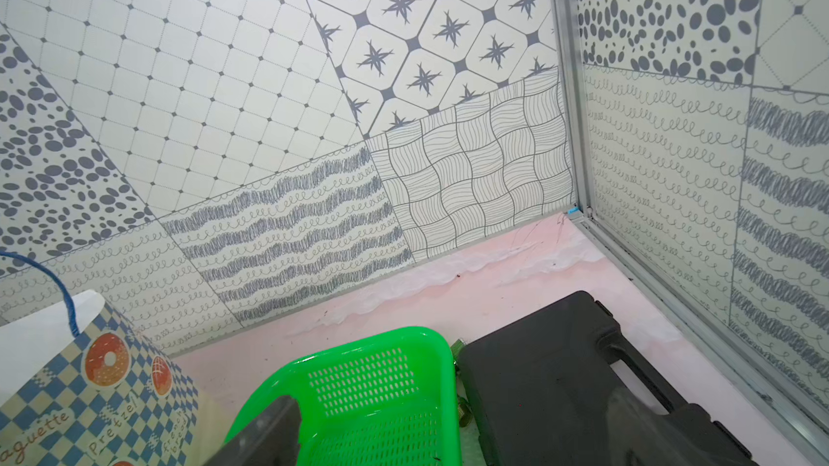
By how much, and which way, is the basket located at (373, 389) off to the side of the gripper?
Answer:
left 102 mm
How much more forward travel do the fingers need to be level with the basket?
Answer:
approx. 231 mm
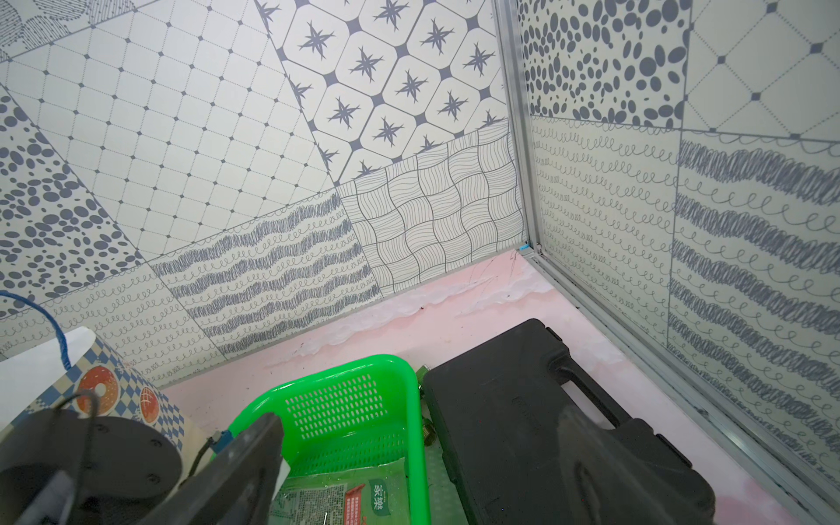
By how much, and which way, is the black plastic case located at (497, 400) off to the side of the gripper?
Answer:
right 91 mm
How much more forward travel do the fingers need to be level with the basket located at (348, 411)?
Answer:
approx. 222 mm
